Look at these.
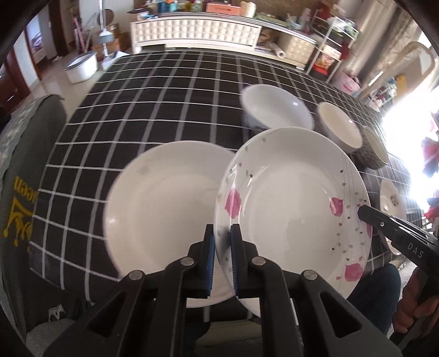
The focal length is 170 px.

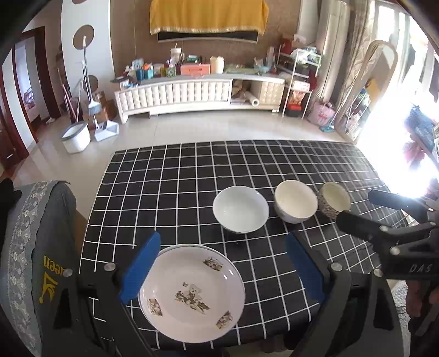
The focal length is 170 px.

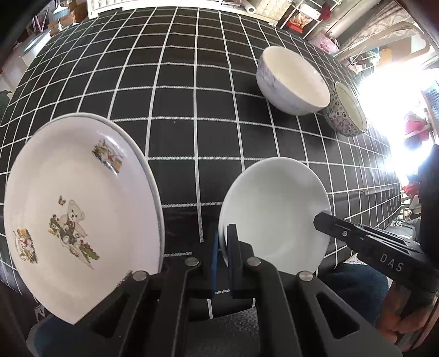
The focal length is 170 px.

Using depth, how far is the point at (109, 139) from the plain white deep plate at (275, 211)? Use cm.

about 17.2 cm

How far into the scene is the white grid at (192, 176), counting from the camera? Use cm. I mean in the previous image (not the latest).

about 46.8 cm

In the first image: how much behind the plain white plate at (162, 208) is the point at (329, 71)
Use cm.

about 107.5 cm

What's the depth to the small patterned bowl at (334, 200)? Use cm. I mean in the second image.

about 39.9 cm

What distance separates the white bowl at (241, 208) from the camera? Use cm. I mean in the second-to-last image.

about 38.4 cm

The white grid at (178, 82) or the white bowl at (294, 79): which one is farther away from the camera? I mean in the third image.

the white bowl

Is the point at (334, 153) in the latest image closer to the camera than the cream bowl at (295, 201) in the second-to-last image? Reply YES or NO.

YES

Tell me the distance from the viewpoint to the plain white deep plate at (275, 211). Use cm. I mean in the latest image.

about 16.8 cm

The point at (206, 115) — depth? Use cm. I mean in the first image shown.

about 26.2 cm

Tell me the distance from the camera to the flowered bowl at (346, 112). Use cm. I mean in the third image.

about 19.6 cm

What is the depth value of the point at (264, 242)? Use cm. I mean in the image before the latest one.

about 35.3 cm

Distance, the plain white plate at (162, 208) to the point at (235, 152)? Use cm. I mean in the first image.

about 12.8 cm

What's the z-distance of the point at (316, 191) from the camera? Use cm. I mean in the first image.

about 16.3 cm

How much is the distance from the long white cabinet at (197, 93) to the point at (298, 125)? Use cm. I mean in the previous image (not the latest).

about 110.4 cm

